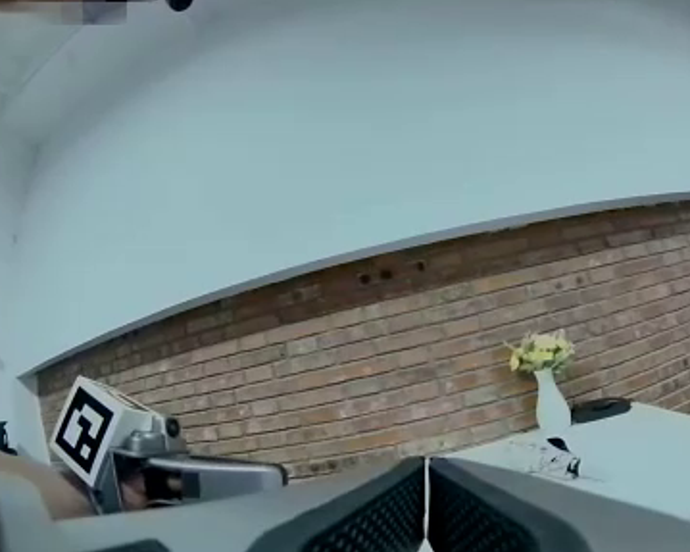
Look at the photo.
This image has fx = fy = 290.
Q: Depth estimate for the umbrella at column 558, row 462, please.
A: 40.3 cm
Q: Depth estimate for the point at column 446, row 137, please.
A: 85.6 cm
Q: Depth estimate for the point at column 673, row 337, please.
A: 58.7 cm
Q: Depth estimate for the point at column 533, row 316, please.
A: 77.9 cm
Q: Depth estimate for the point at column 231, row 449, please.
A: 96.1 cm
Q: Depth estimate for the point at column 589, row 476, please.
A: 35.2 cm
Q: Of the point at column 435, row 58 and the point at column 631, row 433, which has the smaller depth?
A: the point at column 631, row 433
